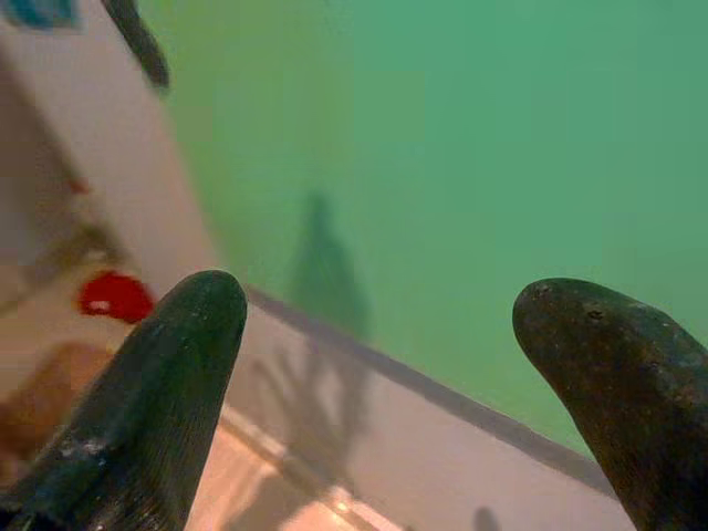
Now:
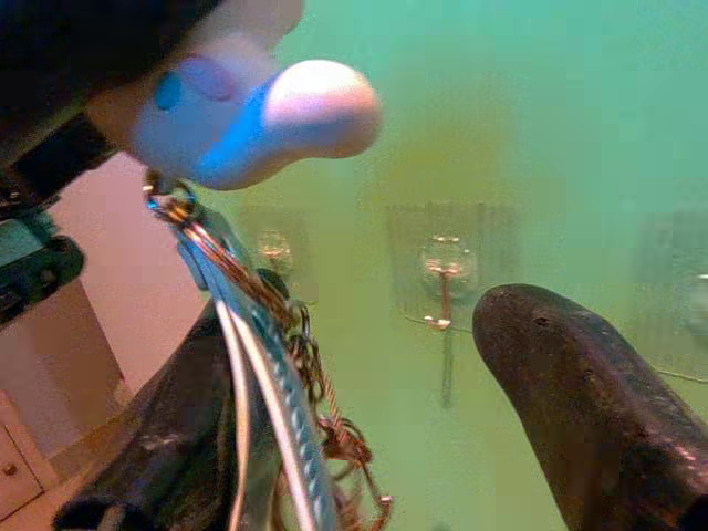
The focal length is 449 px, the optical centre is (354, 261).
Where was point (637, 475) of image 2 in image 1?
on the gripper
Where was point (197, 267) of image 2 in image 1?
moved
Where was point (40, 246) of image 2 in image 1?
out of view
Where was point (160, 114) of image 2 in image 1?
out of view
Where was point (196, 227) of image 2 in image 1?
moved
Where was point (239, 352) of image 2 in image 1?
moved
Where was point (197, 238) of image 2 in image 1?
moved
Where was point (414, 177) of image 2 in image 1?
out of view
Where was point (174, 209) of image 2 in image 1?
moved
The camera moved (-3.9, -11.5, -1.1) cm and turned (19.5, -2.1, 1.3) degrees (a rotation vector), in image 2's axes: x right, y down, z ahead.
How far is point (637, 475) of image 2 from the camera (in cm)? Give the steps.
Same point in image 1: it moves with the camera, so can't triangulate
Depth by eye ≈ 5.6 cm
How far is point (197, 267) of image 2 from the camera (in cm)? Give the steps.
Same point in image 1: it moved, so can't triangulate
Depth by eye ≈ 7.4 cm
